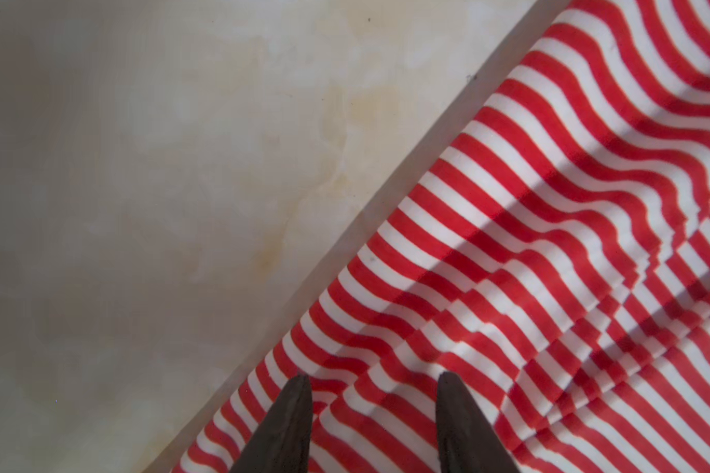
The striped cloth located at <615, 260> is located 0.077 metres from the end effector's fingertips.
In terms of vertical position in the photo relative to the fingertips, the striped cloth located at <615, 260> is further up.
